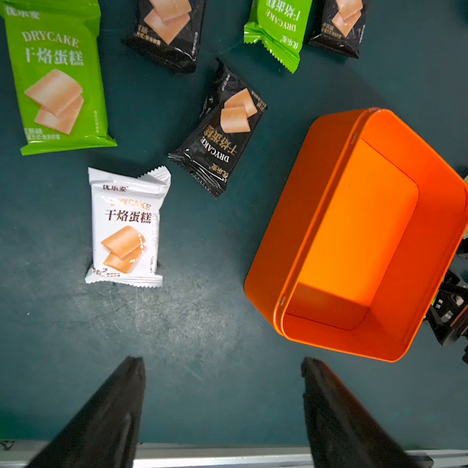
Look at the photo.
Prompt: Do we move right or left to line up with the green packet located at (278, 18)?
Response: right

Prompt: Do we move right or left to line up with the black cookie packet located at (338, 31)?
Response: right

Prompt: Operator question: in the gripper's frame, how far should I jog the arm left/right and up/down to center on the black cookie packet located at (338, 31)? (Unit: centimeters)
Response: 9.1 to the right and 12.6 up

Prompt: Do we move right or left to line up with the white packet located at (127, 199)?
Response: left

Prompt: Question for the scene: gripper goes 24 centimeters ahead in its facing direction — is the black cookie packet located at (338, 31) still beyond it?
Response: no

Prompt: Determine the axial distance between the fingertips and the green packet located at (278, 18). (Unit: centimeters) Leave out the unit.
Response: 17.2

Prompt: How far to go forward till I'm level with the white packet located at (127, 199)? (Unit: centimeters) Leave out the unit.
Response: 10.5

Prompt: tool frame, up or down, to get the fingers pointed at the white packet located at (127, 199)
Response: up

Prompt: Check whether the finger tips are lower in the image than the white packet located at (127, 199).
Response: yes

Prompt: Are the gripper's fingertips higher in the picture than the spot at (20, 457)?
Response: yes

